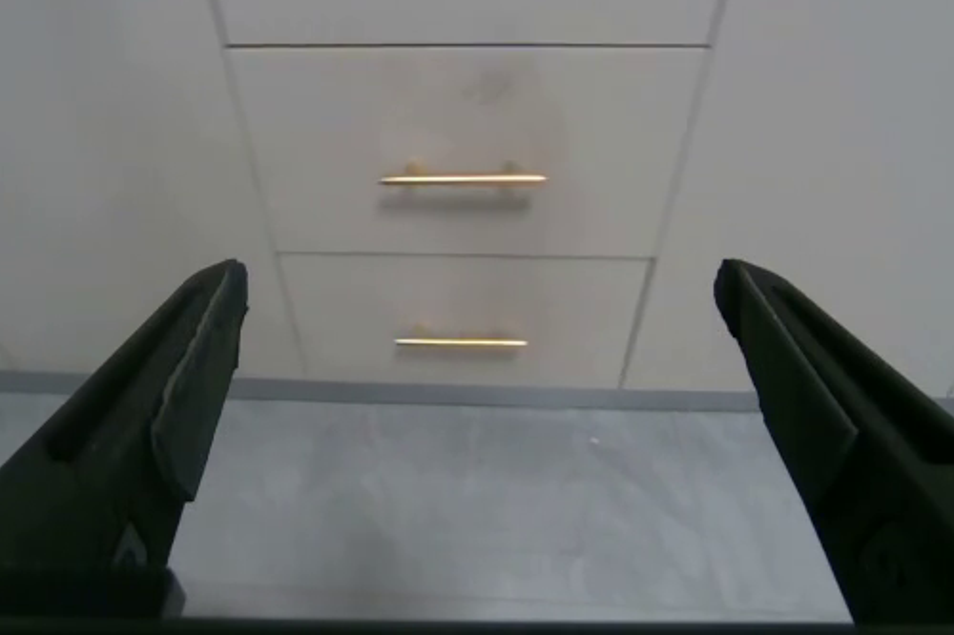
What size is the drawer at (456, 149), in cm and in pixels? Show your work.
True span ≈ 41.1 cm
Endpoints: (255, 147), (676, 153)
Span in pixels = sqrt((676 - 255)^2 + (153 - 147)^2) = 421 px
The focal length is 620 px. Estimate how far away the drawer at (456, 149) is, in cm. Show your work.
Distance = focal length * true span / span in pixels = 620 * 41.1 / 421 = 60.5 cm
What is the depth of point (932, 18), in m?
0.515
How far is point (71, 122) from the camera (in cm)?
59.4
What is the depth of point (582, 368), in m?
0.828
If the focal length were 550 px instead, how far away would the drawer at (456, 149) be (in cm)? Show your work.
Distance = focal length * true span / span in pixels = 550 * 41.1 / 421 = 53.7 cm
